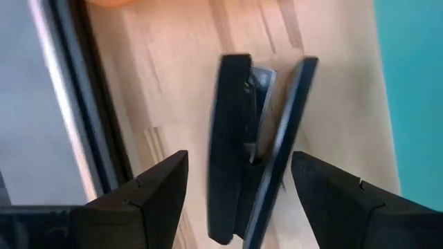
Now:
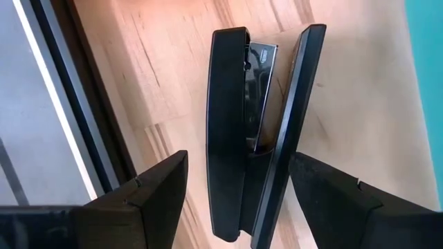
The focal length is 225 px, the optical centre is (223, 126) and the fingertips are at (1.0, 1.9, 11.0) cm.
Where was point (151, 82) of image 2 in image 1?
[153, 88]
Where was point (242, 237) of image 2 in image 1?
[234, 241]
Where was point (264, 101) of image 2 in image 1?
[260, 116]
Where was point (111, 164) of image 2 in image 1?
[111, 164]
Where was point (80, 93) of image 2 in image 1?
[87, 95]
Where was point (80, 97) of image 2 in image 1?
[87, 99]
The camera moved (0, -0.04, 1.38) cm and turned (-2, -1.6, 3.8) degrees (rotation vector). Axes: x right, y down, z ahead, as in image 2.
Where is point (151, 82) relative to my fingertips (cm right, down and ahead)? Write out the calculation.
Match in image 1: (153, 88)
Lens distortion: small
Corrected for the turn = (153, 88) rotated by (2, 1.6, -3.8) degrees = (157, 85)
Parallax in x = 157 - 151 = 6 px, too small to triangulate
Estimated depth ≈ 14.2 cm
Right of the camera = (x - centre x) * depth / focal length = (151 - 223) * 14.2 / 225 = -4.5 cm
Down from the camera = (y - centre y) * depth / focal length = (82 - 126) * 14.2 / 225 = -2.8 cm
From the fingertips = (right, down, depth) - fingertips = (-4.5, -2.8, 14.2) - (1.0, 1.9, 11.0) = (-5.5, -4.7, 3.2) cm
Between the fingers? no
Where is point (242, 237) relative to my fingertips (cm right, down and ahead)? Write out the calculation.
Match in image 1: (234, 241)
Lens distortion: small
Corrected for the turn = (234, 241) rotated by (2, 1.6, -3.8) degrees = (247, 230)
Parallax in y = 230 - 237 = -7 px, too small to triangulate
Estimated depth ≈ 14.8 cm
Right of the camera = (x - centre x) * depth / focal length = (242 - 223) * 14.8 / 225 = 1.2 cm
Down from the camera = (y - centre y) * depth / focal length = (237 - 126) * 14.8 / 225 = 7.3 cm
From the fingertips = (right, down, depth) - fingertips = (1.2, 7.3, 14.8) - (1.0, 1.9, 11.0) = (0.2, 5.4, 3.8) cm
Between the fingers? no
